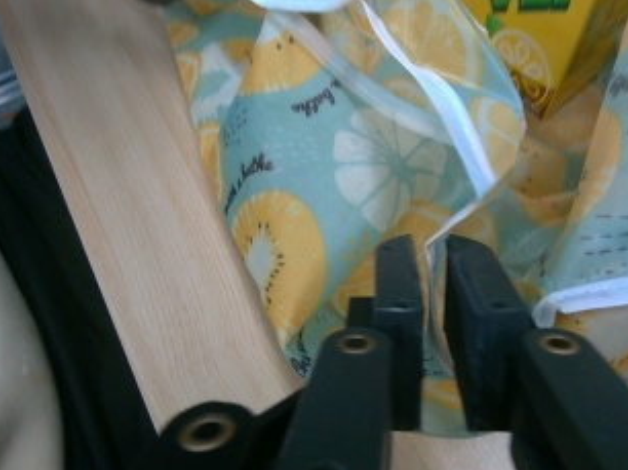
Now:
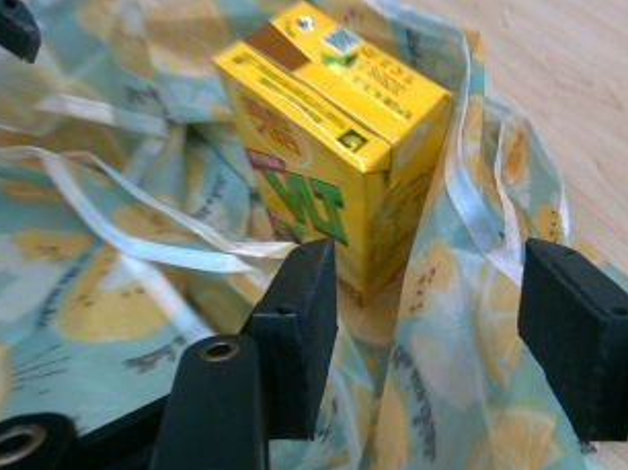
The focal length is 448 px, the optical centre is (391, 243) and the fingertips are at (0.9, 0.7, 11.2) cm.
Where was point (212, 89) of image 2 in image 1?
out of view
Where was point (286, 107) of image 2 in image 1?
out of view
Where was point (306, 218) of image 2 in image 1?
[511, 1]
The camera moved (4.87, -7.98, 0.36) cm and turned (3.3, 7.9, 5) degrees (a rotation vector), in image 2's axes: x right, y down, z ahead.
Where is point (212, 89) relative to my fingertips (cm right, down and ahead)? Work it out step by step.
In image 1: out of view, so can't triangulate
Depth ≈ 22.7 cm
Right of the camera = (x - centre x) · depth / focal length = (212 - 391) · 22.7 / 448 = -9.1 cm
Down from the camera = (y - centre y) · depth / focal length = (89 - 243) · 22.7 / 448 = -7.8 cm
Offset = (right, down, depth) - fingertips = (-9.1, -7.8, 22.7) - (0.9, 0.7, 11.2) = (-10.0, -8.5, 11.5) cm
Between the fingers? no
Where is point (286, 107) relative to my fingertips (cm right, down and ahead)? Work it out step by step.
In image 1: out of view, so can't triangulate
Depth ≈ 12.6 cm
Right of the camera = (x - centre x) · depth / focal length = (286 - 391) · 12.6 / 448 = -3.0 cm
Down from the camera = (y - centre y) · depth / focal length = (107 - 243) · 12.6 / 448 = -3.8 cm
Offset = (right, down, depth) - fingertips = (-3.0, -3.8, 12.6) - (0.9, 0.7, 11.2) = (-3.9, -4.5, 1.4) cm
Between the fingers? no
